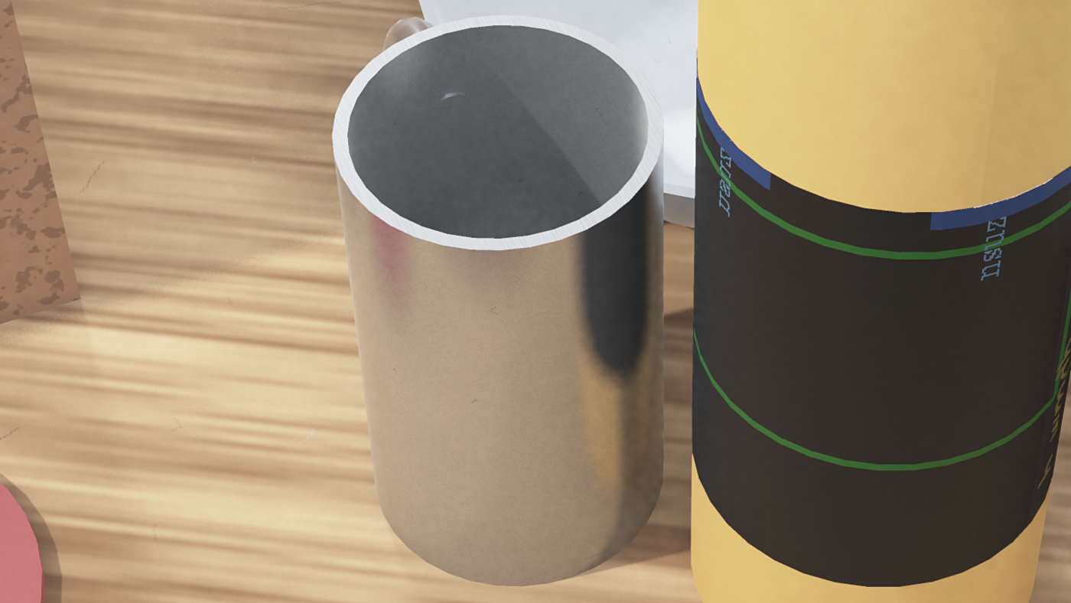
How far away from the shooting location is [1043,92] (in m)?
0.466

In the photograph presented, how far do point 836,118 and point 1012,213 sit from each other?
4.0 centimetres

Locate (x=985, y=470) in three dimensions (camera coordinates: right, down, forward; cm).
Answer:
(8.7, 3.3, 54.1)

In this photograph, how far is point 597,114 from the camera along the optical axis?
22.97 inches

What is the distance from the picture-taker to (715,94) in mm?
493

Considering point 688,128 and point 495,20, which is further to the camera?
point 688,128

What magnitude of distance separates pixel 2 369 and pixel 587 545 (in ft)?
0.498

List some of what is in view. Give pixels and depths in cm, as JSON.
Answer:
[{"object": "mug", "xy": [512, 327], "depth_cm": 55.0}]

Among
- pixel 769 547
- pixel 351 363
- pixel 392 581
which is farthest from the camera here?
pixel 351 363

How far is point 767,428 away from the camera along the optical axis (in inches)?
21.23

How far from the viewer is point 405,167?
1.947ft

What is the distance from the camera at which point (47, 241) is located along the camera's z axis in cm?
65.8

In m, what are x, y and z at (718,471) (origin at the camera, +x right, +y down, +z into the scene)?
(0.037, 0.035, 0.567)

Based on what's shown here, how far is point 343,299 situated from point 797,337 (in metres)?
0.185

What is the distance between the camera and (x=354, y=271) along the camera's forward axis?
567 millimetres

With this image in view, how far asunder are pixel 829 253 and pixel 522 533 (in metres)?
0.134

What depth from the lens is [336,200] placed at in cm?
69.5

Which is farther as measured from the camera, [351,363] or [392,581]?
[351,363]
